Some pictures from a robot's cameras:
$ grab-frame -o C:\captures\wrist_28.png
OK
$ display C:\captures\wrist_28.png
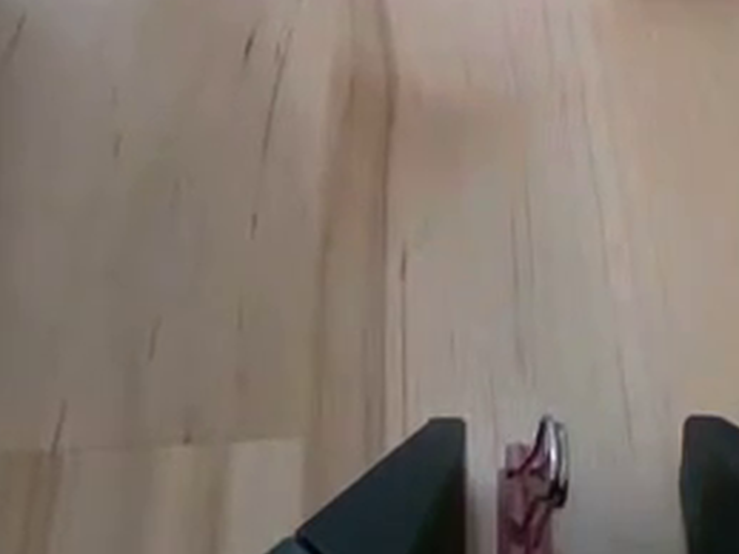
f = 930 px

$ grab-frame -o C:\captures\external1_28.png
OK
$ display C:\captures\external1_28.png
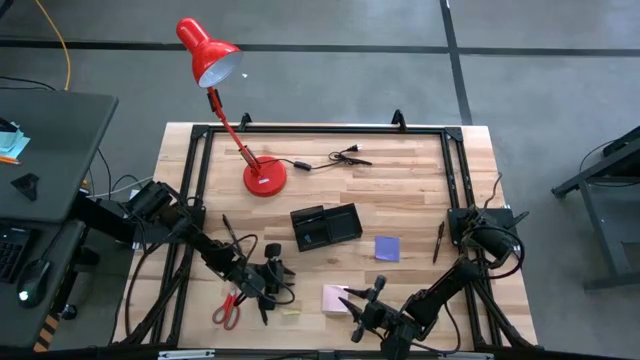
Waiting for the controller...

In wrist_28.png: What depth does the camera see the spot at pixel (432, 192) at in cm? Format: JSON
{"result_cm": 14.0}
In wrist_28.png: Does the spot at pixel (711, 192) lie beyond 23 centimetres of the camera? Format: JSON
{"result": false}
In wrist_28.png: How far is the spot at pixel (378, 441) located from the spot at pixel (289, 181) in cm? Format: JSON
{"result_cm": 4.7}
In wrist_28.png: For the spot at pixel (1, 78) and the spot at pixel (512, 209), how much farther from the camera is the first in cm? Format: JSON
{"result_cm": 3.4}
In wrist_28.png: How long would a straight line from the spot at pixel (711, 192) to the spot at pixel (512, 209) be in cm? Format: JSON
{"result_cm": 3.0}
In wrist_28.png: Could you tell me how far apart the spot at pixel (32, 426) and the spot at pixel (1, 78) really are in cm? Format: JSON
{"result_cm": 7.0}
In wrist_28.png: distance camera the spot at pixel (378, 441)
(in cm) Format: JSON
{"result_cm": 11.8}
